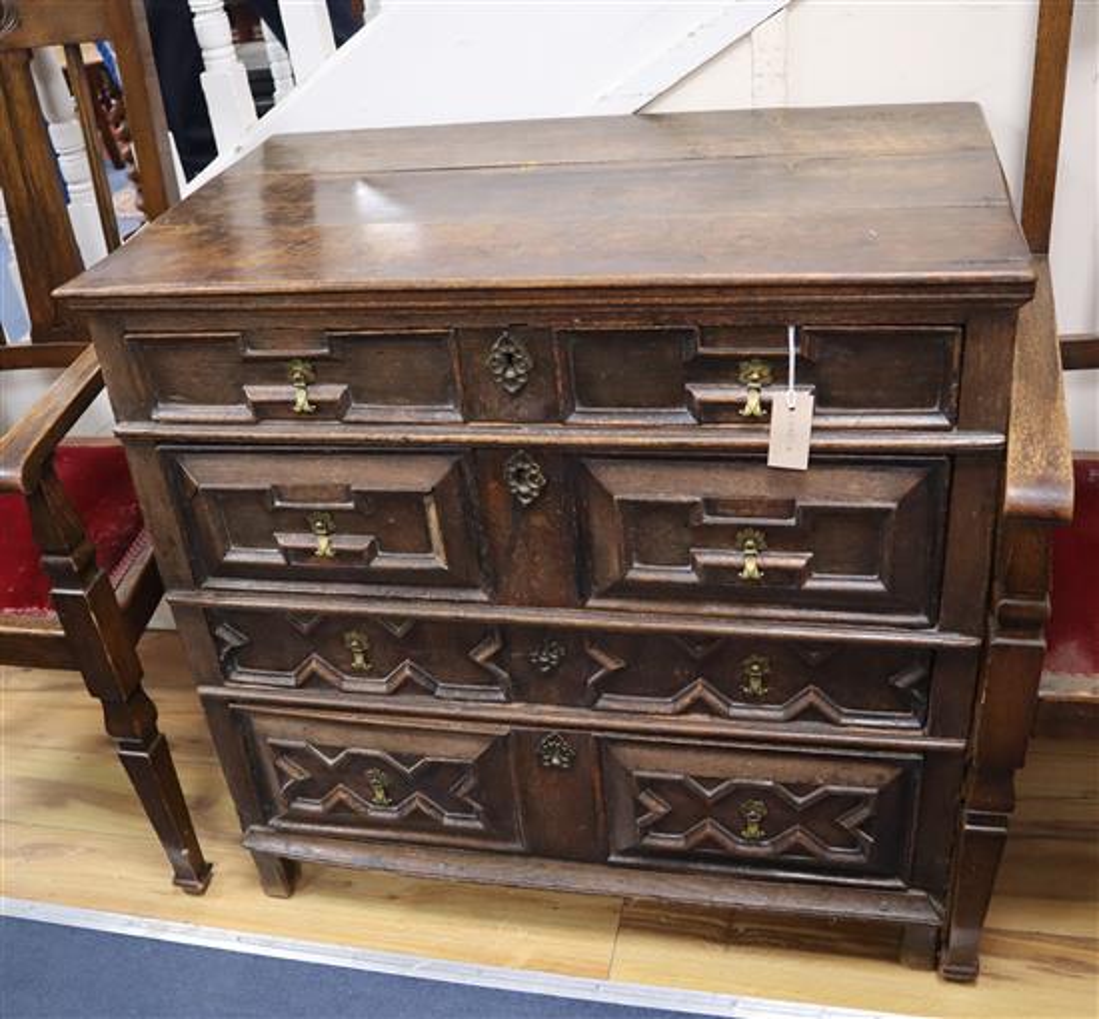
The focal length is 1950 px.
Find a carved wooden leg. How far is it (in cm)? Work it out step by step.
Pixel: (1000, 736)
Edges: (956, 980), (1032, 528)
Span in the image = √((1032 − 956)² + (980 − 528)²) = 458 px
True span ≈ 48.7 cm
Distance from the camera = focal length × true span ÷ span in the image = 1950 × 48.7 ÷ 458 = 207.3 cm
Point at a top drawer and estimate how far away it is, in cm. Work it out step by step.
Pixel: (546, 378)
Edges: (132, 378), (954, 372)
Span in the image = √((954 − 132)² + (378 − 372)²) = 822 px
True span ≈ 86.3 cm
Distance from the camera = focal length × true span ÷ span in the image = 1950 × 86.3 ÷ 822 = 204.7 cm
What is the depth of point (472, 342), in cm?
204.4
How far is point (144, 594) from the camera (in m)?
2.462
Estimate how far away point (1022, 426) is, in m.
1.966
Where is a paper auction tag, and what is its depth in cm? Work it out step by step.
Pixel: (792, 418)
Edges: (790, 470), (794, 326)
Span in the image = √((794 − 790)² + (470 − 326)²) = 144 px
True span ≈ 14.7 cm
Distance from the camera = focal length × true span ÷ span in the image = 1950 × 14.7 ÷ 144 = 199.1 cm
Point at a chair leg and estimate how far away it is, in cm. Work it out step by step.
Pixel: (114, 672)
Edges: (38, 480), (198, 892)
Span in the image = √((198 − 38)² + (892 − 480)²) = 442 px
True span ≈ 53.8 cm
Distance from the camera = focal length × true span ÷ span in the image = 1950 × 53.8 ÷ 442 = 237.4 cm
